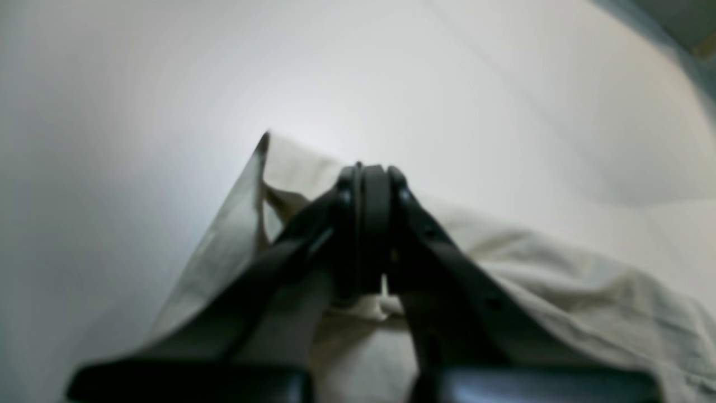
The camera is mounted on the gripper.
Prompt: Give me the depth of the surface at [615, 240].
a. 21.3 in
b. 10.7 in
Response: b. 10.7 in

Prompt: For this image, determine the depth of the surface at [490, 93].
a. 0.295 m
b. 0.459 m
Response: a. 0.295 m

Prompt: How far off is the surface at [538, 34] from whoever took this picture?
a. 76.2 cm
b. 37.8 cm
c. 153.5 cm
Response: b. 37.8 cm

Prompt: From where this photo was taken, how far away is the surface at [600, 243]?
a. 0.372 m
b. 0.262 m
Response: b. 0.262 m

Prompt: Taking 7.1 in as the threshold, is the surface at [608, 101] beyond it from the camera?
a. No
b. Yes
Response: b. Yes

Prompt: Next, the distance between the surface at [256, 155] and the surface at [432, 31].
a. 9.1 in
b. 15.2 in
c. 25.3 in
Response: a. 9.1 in

